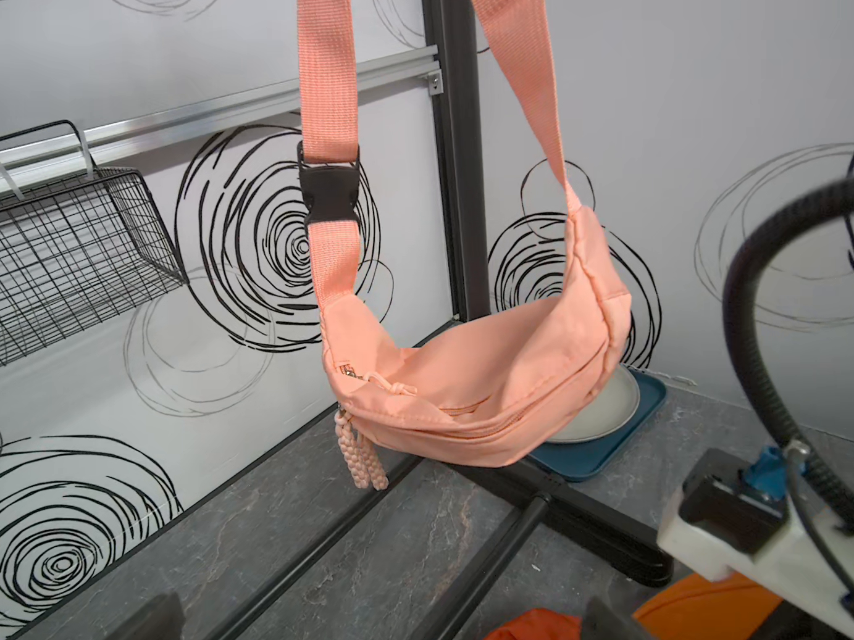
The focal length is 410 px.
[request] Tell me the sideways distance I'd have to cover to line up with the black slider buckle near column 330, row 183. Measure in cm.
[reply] left 3.8
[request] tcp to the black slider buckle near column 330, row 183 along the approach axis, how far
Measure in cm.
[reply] 27.5
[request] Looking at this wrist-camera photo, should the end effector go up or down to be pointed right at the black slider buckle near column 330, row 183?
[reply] up
